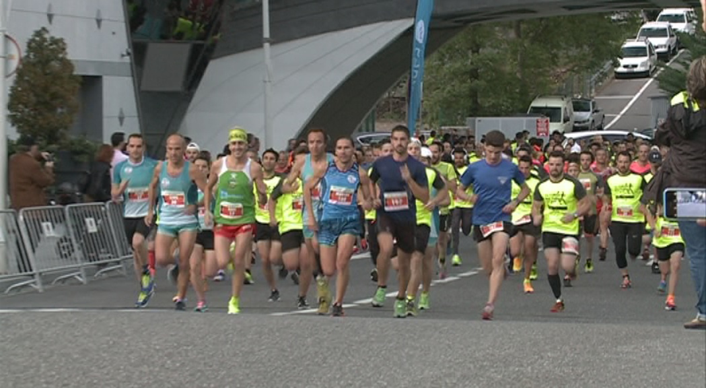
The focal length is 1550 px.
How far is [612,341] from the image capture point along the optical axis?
884cm

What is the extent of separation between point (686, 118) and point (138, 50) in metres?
29.6

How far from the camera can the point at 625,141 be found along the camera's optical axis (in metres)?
31.0

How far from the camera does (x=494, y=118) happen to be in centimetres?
5028

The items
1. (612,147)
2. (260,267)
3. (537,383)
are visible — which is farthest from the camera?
(612,147)

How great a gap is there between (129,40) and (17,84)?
9504 mm

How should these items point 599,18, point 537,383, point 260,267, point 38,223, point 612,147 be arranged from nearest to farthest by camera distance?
point 537,383, point 38,223, point 260,267, point 612,147, point 599,18

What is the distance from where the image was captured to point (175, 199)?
15242mm

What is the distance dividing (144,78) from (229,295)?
67.3 ft

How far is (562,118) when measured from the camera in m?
61.0

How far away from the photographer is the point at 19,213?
18297 mm

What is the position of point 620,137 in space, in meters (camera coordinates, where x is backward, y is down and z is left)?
(-45.12, -1.66, -7.82)

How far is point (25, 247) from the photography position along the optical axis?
18344mm

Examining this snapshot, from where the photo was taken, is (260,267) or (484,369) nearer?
(484,369)

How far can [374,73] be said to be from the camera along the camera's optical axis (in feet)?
155

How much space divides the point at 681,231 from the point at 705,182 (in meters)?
0.31

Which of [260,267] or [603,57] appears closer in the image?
[260,267]

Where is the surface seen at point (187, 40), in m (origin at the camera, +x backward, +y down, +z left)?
(-38.38, -3.82, 4.11)

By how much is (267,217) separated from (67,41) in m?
15.2

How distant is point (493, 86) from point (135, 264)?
130ft

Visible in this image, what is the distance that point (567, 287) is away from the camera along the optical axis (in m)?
19.4

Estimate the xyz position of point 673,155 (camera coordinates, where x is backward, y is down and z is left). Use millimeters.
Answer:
(-8867, -222, -1838)

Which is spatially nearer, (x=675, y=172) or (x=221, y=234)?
(x=675, y=172)
